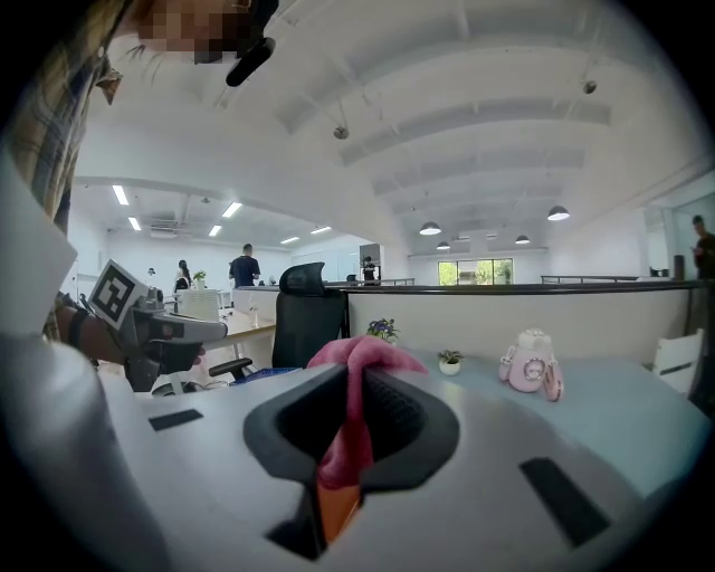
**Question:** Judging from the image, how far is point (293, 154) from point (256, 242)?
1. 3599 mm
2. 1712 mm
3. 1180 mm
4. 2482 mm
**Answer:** 1

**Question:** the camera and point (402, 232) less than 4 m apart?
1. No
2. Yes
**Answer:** 1

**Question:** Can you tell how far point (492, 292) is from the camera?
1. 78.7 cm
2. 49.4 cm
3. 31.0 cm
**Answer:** 2

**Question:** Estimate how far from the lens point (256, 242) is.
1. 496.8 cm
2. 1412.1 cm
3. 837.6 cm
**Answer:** 1

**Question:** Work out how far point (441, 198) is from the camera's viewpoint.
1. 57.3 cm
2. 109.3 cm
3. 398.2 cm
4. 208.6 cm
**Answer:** 3

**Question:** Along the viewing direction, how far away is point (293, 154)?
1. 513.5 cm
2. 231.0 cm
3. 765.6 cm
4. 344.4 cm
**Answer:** 2

